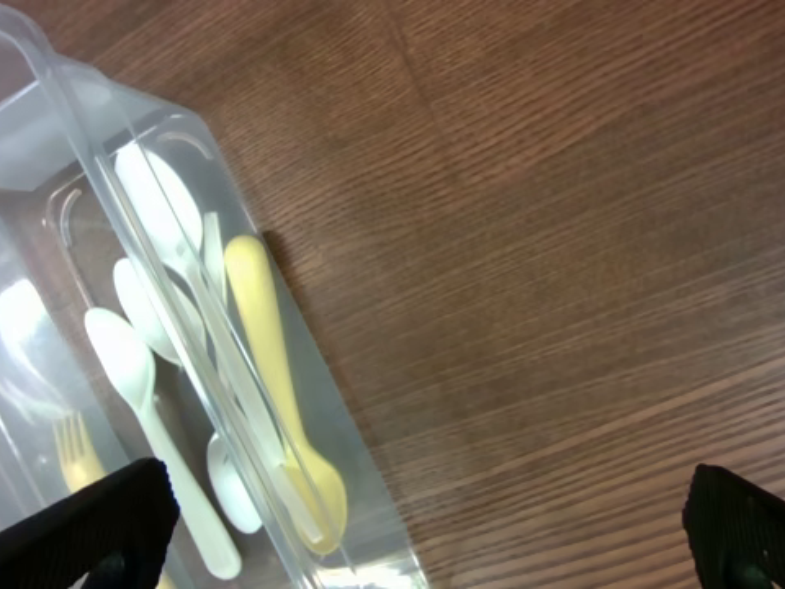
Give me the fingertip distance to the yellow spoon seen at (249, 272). 18.0cm.
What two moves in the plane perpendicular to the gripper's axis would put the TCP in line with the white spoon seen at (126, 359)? 15.4cm to the left / 7.1cm down.
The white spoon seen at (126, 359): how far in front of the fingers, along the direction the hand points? 15.7cm.
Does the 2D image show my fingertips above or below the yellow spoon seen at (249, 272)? Below.
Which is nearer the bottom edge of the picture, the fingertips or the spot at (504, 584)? The spot at (504, 584).
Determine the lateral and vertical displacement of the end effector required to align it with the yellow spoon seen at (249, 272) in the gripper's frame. 8.5cm to the left / 2.3cm down.
